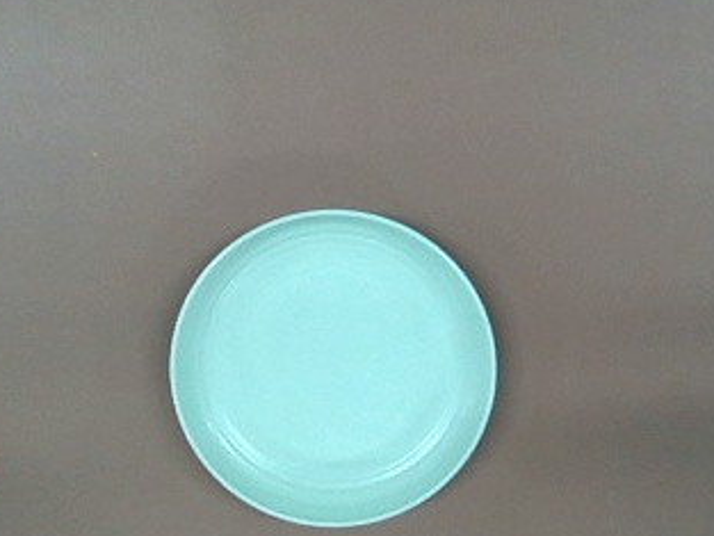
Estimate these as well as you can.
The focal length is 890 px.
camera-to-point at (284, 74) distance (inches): 21.2
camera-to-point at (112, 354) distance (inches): 22.4
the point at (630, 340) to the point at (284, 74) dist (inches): 10.8
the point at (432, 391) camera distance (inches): 22.0
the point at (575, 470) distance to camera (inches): 22.4
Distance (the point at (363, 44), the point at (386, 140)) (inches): 2.3
